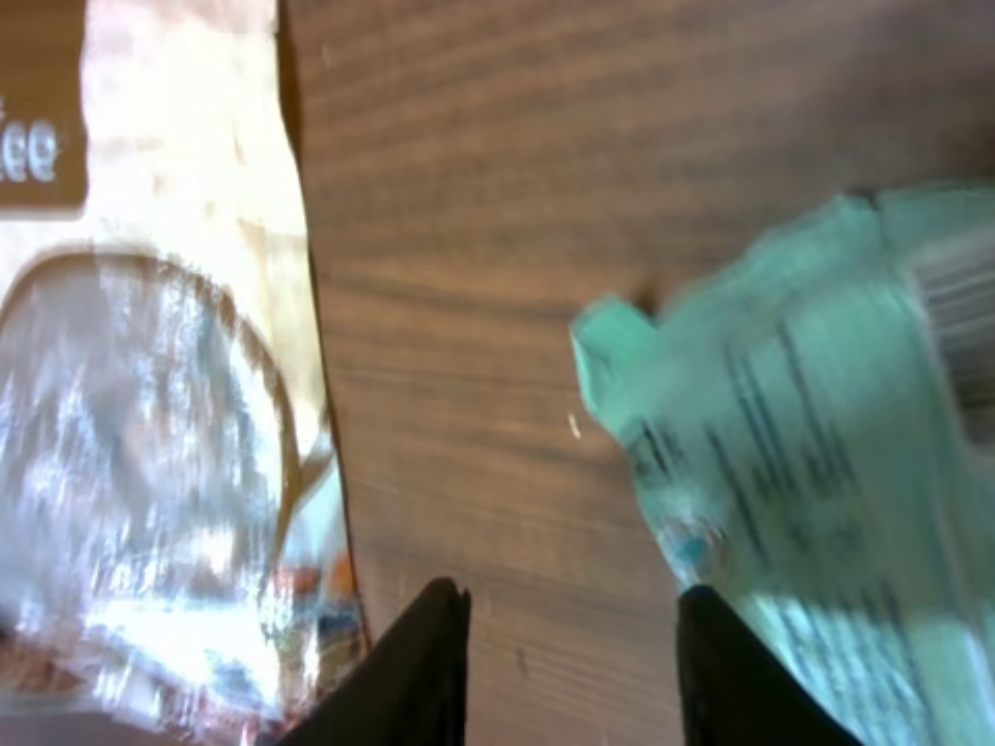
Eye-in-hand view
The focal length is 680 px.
The Euclidean distance from the gripper fingertips to the brown PanTree snack pouch at (144, 535) is 15 cm.
To aim directly at the green packet, the end effector must shift, in its own camera frame, up.
To be in line with the green packet, the fingertips should slide 4 cm right.
